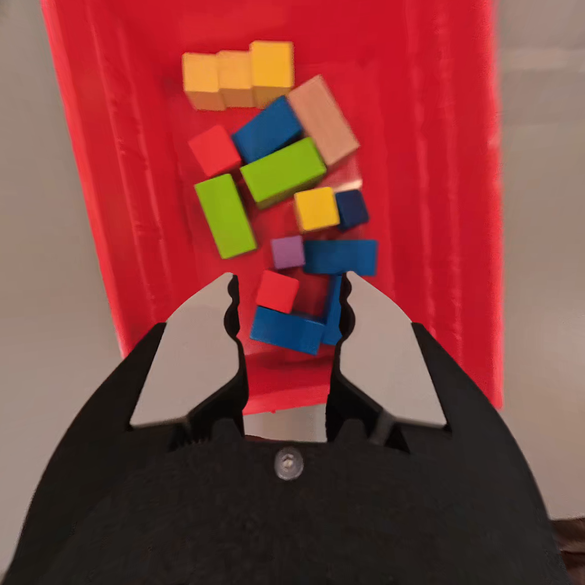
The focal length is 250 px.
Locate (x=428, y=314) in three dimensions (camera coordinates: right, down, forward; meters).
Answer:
(0.108, 0.018, 0.195)

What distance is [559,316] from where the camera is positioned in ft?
0.83

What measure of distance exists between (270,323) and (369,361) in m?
0.14

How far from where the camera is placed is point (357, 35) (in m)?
0.19

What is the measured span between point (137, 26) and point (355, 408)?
10.21 inches

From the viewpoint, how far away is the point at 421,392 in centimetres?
6.7

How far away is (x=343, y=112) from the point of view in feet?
0.71

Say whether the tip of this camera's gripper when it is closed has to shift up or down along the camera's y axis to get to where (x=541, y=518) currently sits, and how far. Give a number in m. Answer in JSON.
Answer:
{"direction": "down", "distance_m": 0.051}

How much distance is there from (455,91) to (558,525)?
55.4 cm

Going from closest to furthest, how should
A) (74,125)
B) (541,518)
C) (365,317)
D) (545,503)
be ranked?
(541,518) → (365,317) → (74,125) → (545,503)

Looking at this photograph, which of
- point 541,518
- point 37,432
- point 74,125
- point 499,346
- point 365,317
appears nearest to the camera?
point 541,518

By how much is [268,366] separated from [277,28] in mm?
270

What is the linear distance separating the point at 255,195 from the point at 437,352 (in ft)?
0.55

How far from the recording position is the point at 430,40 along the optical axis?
0.508 feet

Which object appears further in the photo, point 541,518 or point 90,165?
point 90,165

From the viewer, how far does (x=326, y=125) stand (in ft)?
0.62

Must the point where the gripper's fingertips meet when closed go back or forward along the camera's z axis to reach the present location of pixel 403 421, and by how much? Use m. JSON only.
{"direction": "back", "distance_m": 0.083}

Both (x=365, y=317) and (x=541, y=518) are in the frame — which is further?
(x=365, y=317)

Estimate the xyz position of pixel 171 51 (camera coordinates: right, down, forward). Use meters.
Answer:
(-0.090, -0.179, 0.182)

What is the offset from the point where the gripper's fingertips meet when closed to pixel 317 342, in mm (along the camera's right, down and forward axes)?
(23, 52, 68)

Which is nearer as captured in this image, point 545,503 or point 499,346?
point 499,346

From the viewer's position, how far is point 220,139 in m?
0.19

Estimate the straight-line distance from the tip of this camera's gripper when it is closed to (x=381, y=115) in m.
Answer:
0.18

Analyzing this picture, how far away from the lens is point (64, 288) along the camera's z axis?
22.6 centimetres

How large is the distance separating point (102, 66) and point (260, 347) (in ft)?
0.72

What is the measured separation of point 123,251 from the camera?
0.14m

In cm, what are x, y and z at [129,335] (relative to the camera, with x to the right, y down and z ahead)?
(-9.0, 2.4, 13.6)
